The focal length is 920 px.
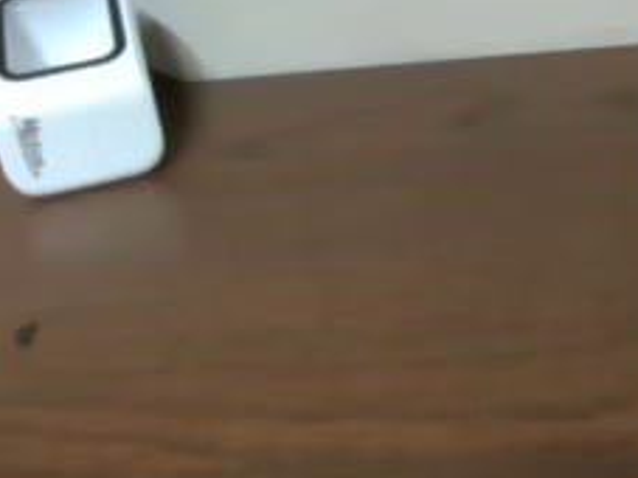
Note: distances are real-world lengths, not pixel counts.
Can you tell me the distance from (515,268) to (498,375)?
0.068 metres

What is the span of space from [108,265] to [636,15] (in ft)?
1.183

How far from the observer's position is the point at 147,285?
1.412ft

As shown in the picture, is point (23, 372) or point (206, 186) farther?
point (206, 186)

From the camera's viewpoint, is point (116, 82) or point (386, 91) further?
point (386, 91)

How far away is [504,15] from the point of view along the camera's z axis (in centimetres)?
57.7

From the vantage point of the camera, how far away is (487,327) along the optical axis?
366 millimetres

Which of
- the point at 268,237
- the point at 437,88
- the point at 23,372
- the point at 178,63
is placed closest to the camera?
the point at 23,372

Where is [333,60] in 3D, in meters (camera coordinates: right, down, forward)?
(0.011, -0.120, 0.608)

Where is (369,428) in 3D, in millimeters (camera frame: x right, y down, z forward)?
(19, 68, 331)

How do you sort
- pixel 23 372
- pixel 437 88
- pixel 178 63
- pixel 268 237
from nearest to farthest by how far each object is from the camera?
pixel 23 372 < pixel 268 237 < pixel 437 88 < pixel 178 63

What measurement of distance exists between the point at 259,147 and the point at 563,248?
0.199m

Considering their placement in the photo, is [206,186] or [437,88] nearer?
[206,186]

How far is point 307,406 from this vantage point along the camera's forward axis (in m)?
0.346

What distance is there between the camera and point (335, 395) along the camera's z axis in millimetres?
348

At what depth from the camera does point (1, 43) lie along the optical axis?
51.4 centimetres

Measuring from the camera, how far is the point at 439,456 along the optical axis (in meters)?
0.314

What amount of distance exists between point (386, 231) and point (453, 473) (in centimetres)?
15.3

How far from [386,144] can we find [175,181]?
0.388 feet

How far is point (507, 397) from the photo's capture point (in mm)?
331

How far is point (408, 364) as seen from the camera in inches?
14.03

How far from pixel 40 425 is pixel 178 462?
0.211 ft

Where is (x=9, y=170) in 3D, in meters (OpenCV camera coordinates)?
(-0.164, -0.037, 0.502)
